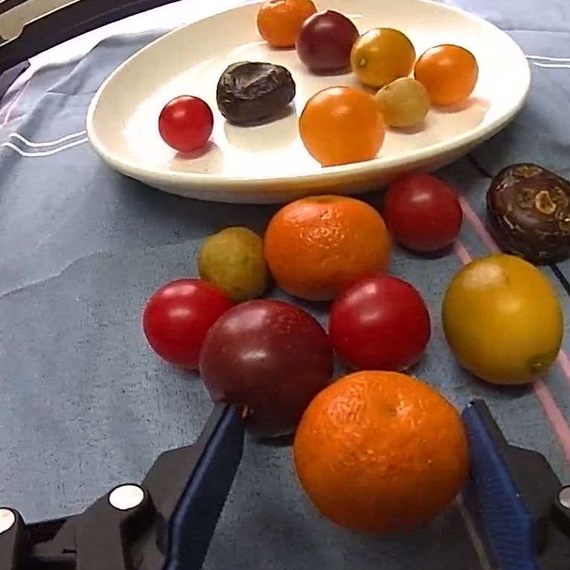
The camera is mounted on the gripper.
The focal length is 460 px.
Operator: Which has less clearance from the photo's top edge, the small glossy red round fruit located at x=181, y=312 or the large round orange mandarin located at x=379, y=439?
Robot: the small glossy red round fruit
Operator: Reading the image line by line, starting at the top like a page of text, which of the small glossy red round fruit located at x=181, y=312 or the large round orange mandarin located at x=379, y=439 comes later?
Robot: the large round orange mandarin
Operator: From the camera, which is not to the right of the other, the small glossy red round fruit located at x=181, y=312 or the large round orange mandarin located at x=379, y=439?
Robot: the small glossy red round fruit
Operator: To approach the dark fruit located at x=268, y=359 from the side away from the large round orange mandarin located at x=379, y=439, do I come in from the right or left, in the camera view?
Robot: left
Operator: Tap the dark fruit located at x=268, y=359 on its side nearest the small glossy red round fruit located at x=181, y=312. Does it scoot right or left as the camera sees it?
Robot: right
